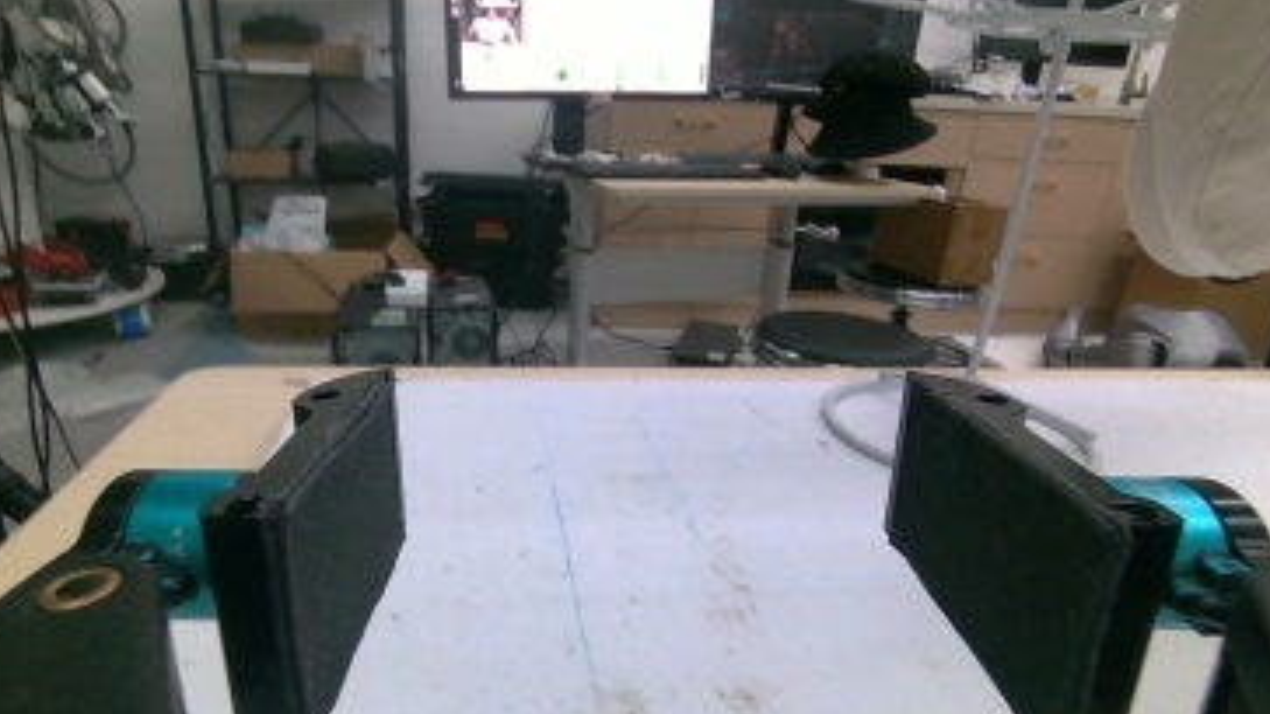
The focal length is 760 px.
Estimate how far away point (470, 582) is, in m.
0.272
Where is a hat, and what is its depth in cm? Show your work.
Location: (865, 113)
Edge pixels: (860, 53), (875, 156)
Apparent span = sqrt((875 - 860)^2 + (156 - 53)^2) = 104 px
True span ≈ 21.8 cm
Distance from the camera = focal length * true span / apparent span = 760 * 21.8 / 104 = 159.3 cm
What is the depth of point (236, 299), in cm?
244.0
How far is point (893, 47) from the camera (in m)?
1.878
